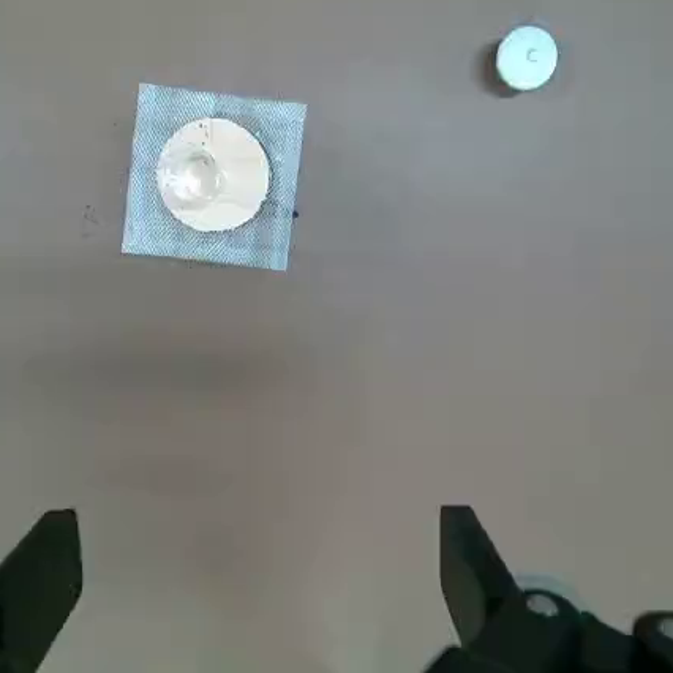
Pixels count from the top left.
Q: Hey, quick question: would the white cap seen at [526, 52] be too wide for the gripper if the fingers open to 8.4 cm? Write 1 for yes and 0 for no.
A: 0
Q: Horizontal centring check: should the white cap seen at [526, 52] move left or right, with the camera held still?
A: left
